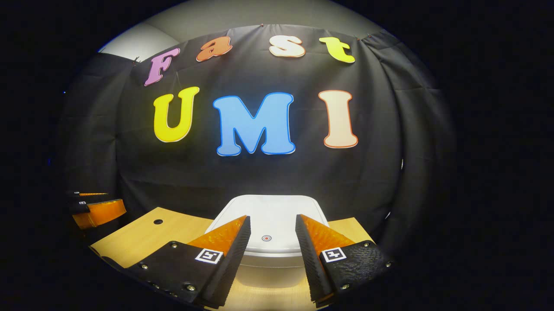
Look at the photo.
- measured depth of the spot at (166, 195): 561 millimeters
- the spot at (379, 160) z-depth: 552 millimeters
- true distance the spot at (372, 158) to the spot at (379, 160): 57 millimeters
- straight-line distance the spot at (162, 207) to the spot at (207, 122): 620 millimeters
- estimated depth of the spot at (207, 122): 538 millimeters
